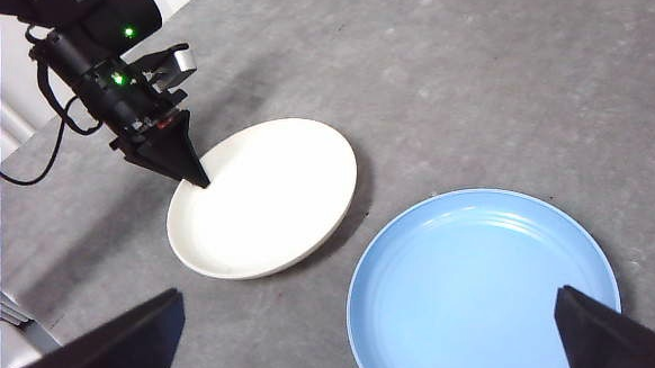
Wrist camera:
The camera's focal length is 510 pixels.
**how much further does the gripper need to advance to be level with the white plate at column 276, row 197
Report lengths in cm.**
37.8 cm

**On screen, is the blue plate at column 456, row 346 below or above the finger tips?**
Below

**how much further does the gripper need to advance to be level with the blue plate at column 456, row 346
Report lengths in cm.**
20.6 cm

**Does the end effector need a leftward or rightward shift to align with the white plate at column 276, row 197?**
Left

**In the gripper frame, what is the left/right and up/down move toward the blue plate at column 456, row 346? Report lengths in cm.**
6.5 cm to the right / 18.0 cm down

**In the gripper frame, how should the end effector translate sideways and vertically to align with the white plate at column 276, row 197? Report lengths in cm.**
9.6 cm to the left / 13.2 cm down

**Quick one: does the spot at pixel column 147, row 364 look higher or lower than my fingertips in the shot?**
Lower

